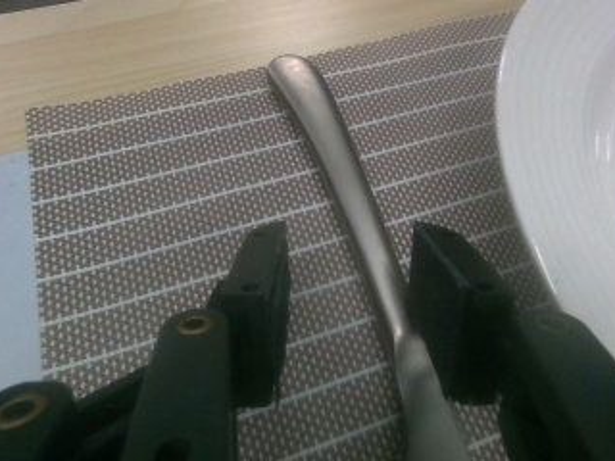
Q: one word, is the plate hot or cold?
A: Unknown
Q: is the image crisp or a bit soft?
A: It's a bit soft and grainy, with fairly dim lighting.
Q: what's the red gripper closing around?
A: The gripper is black, not red, and its fingers are on either side of a metal utensil.
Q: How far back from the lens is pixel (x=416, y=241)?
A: 9.3cm.
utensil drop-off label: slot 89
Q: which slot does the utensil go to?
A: Slot 89
